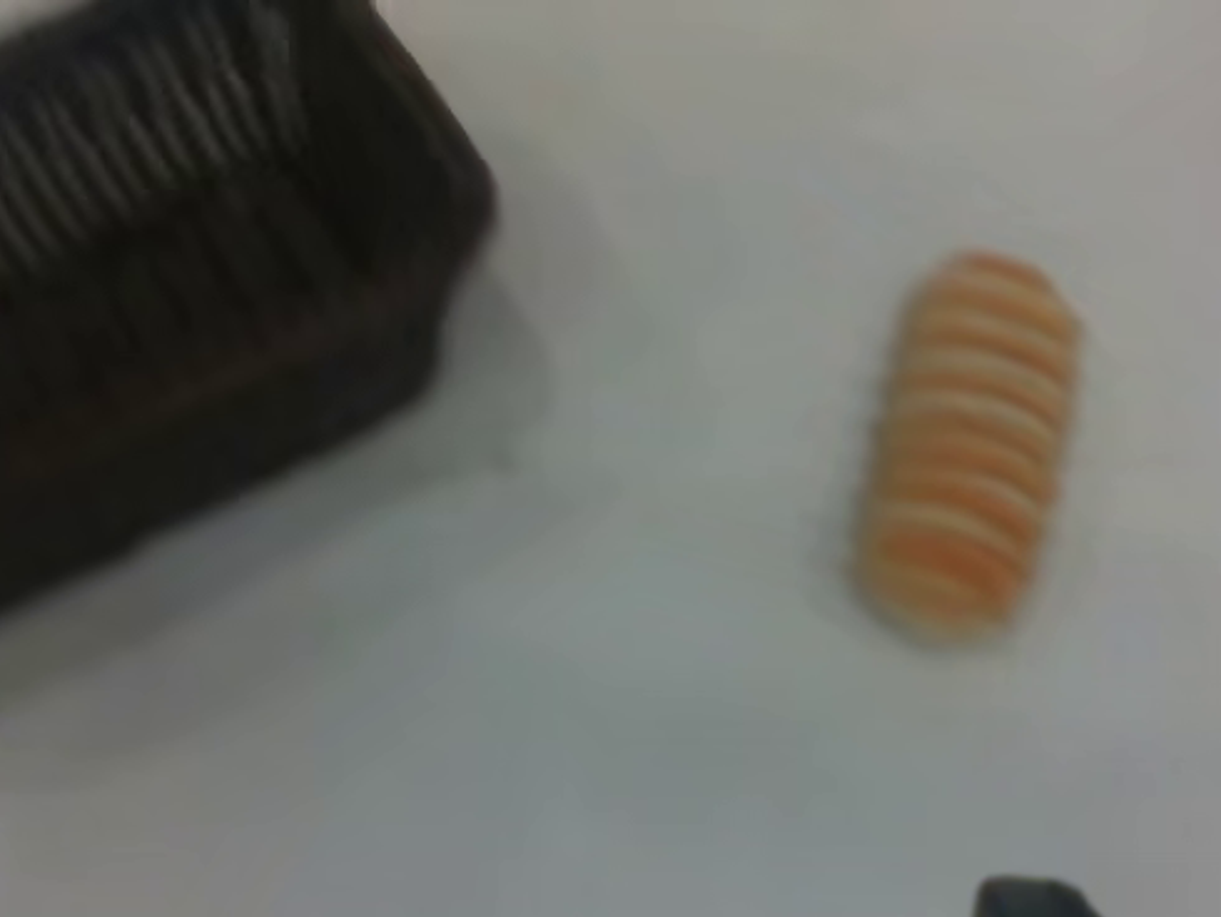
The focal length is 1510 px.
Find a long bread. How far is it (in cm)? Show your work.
Position in the image: (965, 444)
Edge pixels: (872, 430), (1063, 465)
Apparent size = √((1063 - 872)² + (465 - 430)²) = 194 px
Actual size ≈ 6.2 cm
Depth = focal length × actual size / apparent size = 1510 × 6.2 / 194 = 48.3 cm
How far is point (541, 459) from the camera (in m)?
0.558
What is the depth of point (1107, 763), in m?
0.472
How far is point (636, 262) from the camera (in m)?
0.601
